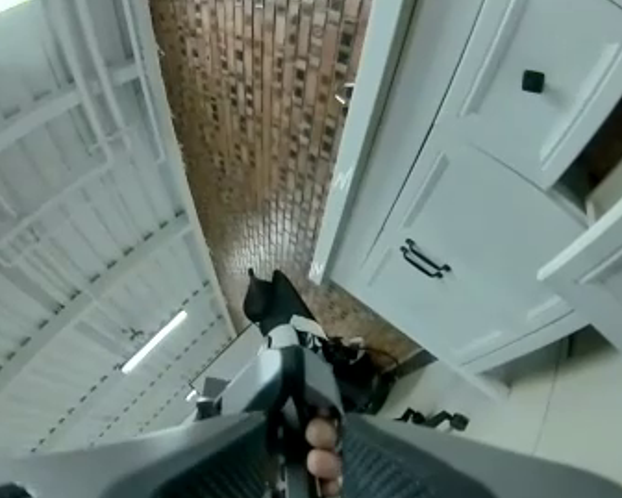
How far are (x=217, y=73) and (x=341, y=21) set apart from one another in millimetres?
742

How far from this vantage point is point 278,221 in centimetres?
174.7

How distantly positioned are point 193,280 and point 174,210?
3.917ft

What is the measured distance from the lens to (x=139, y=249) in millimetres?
2480

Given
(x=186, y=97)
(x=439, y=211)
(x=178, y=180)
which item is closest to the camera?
(x=439, y=211)

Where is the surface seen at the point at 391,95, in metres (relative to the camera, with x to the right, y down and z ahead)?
(0.140, -0.271, 0.452)

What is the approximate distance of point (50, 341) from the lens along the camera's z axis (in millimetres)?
1839

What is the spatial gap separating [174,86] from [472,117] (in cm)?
175.6

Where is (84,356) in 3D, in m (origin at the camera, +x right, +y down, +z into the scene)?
(-2.459, 1.129, 2.397)

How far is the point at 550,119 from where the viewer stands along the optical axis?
0.32 metres

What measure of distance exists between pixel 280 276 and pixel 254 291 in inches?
9.07

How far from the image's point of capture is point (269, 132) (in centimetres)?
132.4

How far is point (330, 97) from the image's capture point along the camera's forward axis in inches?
39.81

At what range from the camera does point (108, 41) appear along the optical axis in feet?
4.24

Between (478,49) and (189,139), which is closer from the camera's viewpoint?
(478,49)

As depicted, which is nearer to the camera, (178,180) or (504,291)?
(504,291)

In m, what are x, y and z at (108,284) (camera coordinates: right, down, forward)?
(-1.863, 0.301, 2.223)

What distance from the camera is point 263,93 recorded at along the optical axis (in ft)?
3.87

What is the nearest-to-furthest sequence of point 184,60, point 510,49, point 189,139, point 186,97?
point 510,49 < point 184,60 < point 186,97 < point 189,139

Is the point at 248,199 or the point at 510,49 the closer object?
the point at 510,49

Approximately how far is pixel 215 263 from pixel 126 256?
3.153 feet

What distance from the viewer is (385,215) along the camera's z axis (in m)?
0.64

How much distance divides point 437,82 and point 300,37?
2.504 ft
